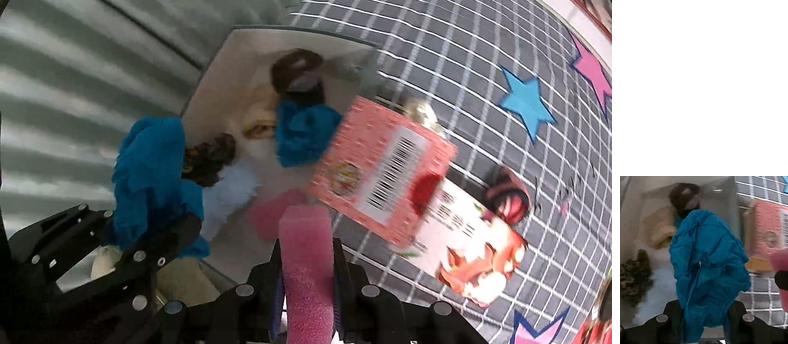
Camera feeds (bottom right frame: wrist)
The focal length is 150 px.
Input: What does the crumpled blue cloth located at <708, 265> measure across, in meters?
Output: Best guess: 0.039 meters.
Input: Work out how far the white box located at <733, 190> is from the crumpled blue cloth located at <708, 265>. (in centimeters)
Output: Approximately 22.5 centimeters.
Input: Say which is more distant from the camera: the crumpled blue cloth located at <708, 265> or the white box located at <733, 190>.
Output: It would be the white box.
